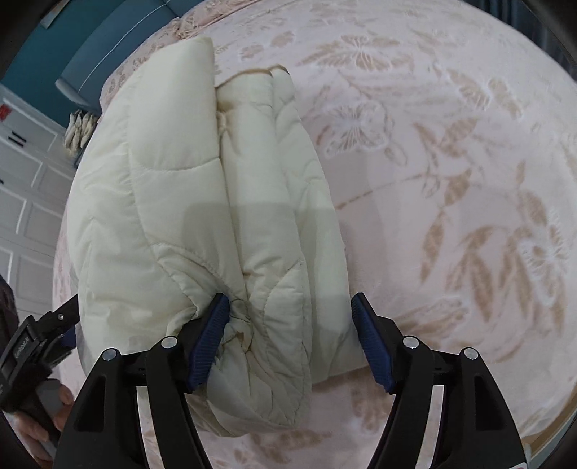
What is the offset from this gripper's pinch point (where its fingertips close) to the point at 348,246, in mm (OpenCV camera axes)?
(37, -34, 13)

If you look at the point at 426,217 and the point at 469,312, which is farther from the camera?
the point at 426,217

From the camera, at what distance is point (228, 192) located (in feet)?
0.373

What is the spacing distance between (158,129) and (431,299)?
0.184 meters

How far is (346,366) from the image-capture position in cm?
11.3

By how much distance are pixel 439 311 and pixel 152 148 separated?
188 millimetres

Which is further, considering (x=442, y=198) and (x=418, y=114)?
(x=418, y=114)

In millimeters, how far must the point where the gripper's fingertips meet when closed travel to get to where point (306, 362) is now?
36

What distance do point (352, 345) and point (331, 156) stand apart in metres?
0.138

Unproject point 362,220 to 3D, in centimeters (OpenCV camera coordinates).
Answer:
(4.8, -1.4, 14.4)

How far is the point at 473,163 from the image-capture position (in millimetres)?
120

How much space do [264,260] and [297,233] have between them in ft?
0.072

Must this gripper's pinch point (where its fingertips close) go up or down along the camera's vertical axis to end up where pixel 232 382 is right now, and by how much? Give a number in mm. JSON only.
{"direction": "down", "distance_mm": 31}

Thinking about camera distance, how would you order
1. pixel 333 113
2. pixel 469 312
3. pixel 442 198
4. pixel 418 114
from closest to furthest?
pixel 469 312
pixel 442 198
pixel 418 114
pixel 333 113

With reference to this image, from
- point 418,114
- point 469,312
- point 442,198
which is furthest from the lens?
point 418,114

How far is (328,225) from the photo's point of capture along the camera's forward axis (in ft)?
0.401

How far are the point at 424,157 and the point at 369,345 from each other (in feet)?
0.451

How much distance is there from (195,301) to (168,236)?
0.034 meters

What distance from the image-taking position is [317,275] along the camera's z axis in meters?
0.116

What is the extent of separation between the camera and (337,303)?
11.2 cm

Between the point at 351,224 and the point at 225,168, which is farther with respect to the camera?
the point at 351,224

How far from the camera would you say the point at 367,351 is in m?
0.087

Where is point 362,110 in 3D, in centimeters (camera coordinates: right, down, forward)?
(6.6, -11.9, 17.1)

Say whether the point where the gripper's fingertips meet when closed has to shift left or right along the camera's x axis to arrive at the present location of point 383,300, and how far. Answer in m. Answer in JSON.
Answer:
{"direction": "right", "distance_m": 0.055}

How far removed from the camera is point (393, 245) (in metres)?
0.131

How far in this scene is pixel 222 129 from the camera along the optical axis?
0.388ft

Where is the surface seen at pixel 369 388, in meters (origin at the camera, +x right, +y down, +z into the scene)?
(0.048, 0.089, 0.108)
